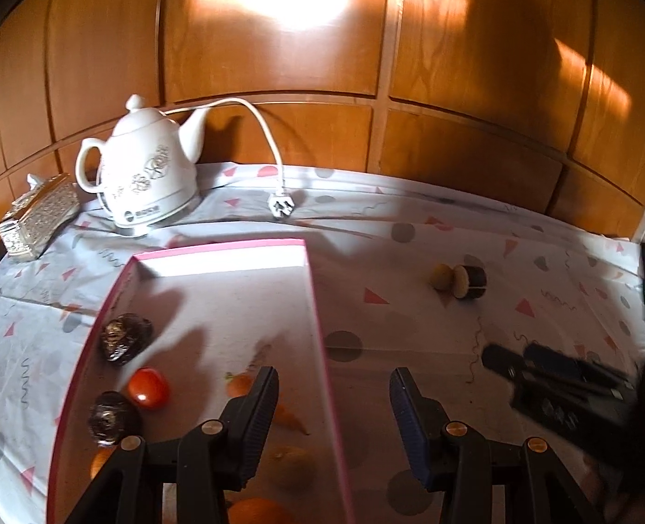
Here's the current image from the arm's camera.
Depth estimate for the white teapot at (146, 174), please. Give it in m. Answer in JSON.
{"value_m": 0.310}
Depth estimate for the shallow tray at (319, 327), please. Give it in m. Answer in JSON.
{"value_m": 0.192}
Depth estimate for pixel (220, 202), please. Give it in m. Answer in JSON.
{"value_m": 0.406}
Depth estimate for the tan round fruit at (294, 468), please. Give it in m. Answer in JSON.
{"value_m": 0.118}
